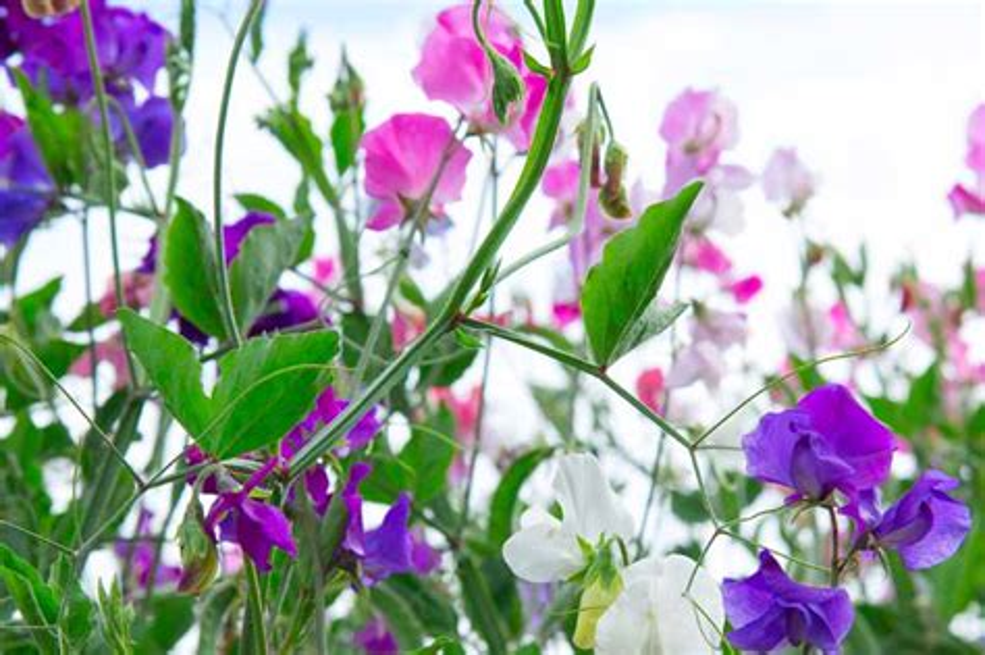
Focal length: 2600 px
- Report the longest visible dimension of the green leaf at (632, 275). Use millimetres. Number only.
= 52
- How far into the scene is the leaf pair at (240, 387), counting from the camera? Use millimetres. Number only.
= 657
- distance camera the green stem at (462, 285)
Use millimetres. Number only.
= 648
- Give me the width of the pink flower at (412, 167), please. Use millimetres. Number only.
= 36
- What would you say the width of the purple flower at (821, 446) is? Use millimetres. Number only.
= 39
